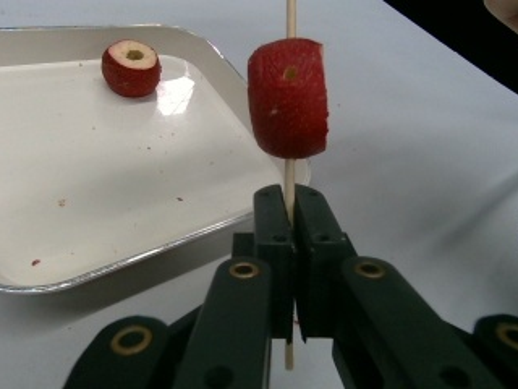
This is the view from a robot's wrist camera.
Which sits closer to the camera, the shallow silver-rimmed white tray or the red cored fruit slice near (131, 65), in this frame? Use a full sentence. Comparing how far the shallow silver-rimmed white tray and the red cored fruit slice near (131, 65) are from the camera, the nearer is the shallow silver-rimmed white tray.
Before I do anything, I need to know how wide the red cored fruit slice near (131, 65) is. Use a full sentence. In reality, the red cored fruit slice near (131, 65) is 30 millimeters wide.
